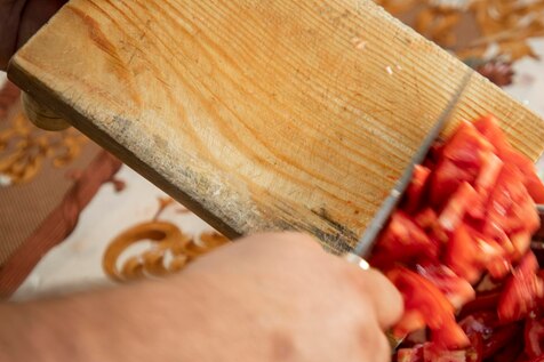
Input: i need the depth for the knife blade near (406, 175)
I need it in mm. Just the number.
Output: 595
